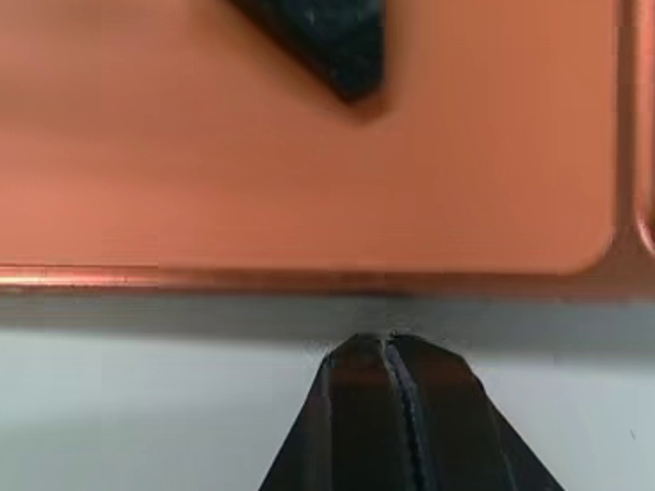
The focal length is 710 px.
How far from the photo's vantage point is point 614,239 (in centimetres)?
9.8

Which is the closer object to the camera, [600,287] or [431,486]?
[431,486]

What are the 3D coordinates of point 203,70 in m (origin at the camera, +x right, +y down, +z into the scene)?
(-0.015, -0.021, 0.088)

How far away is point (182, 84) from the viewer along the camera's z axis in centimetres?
8.7

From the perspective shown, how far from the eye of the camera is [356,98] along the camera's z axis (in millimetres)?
89

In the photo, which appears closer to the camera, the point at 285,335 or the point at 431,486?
the point at 431,486

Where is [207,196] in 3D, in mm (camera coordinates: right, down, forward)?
(-15, -6, 86)

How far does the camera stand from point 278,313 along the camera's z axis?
9.2 centimetres

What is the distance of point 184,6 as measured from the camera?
88mm

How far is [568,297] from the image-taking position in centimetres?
9.8

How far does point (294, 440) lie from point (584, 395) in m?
0.05

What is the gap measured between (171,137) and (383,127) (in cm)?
2.6

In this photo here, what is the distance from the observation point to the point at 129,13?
86 mm

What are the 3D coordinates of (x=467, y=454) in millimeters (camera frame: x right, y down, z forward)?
(13, 20, 65)

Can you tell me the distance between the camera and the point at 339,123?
0.09m

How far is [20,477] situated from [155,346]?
0.90 inches

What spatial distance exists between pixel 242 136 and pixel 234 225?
0.036ft

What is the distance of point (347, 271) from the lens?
9.0 cm

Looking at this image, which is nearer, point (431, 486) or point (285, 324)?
point (431, 486)
